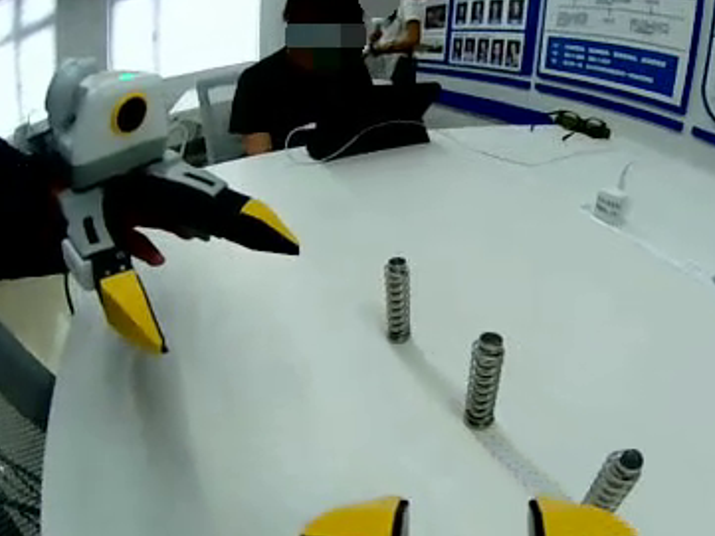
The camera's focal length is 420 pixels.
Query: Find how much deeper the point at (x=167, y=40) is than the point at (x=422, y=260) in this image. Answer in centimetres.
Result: 333 centimetres
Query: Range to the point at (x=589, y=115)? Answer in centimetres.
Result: 222 centimetres
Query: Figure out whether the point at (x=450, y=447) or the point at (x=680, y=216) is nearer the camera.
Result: The point at (x=450, y=447)
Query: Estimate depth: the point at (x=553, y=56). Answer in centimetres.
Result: 235 centimetres
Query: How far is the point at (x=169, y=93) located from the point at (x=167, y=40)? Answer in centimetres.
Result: 60 centimetres
